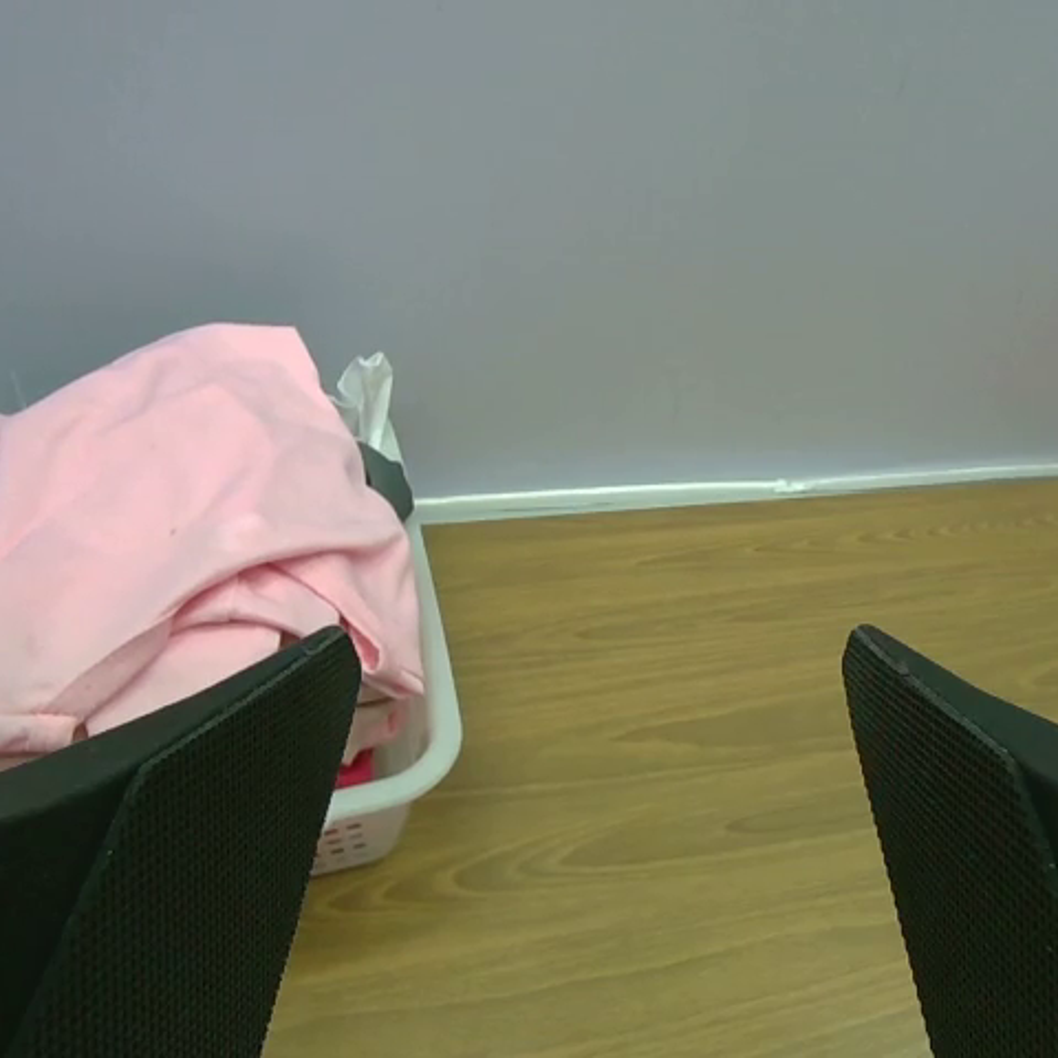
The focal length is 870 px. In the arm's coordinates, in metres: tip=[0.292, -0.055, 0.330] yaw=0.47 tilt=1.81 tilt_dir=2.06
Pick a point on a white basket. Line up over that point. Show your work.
White basket: at (433, 739)
Where the gripper would land: below the image
Error right in the image ≈ -0.068 m
Error up in the image ≈ 0.153 m
Image right, in the arm's axes = (cos(yaw), sin(yaw)) = (cos(0.47), sin(0.47)) = (0.892, 0.453)
Image up, in the arm's axes = (-sin(yaw), cos(yaw)) = (-0.453, 0.892)
Move = error right * image right + error up * image up = -0.068 * (0.892, 0.453) + 0.153 * (-0.453, 0.892) = (-0.130, 0.106) m
Target = tip + move = (0.292, -0.055) + (-0.130, 0.106) = (0.162, 0.051) m
Distance to move = sqrt((-0.130)^2 + 0.106^2) = 0.168 m
Lined up already (within 0.02 m)? 0.168 >= 0.02, so no
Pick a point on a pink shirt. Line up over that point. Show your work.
Pink shirt: at (142, 519)
Where the gripper would land: below the image
Error right in the image ≈ -0.198 m
Error up in the image ≈ 0.198 m
Image right, in the arm's axes = (cos(yaw), sin(yaw)) = (cos(0.47), sin(0.47)) = (0.892, 0.453)
Image up, in the arm's axes = (-sin(yaw), cos(yaw)) = (-0.453, 0.892)
Move = error right * image right + error up * image up = -0.198 * (0.892, 0.453) + 0.198 * (-0.453, 0.892) = (-0.266, 0.087) m
Target = tip + move = (0.292, -0.055) + (-0.266, 0.087) = (0.026, 0.032) m
Distance to move = sqrt((-0.266)^2 + 0.087^2) = 0.280 m
Lined up already (within 0.02 m)? 0.280 >= 0.02, so no
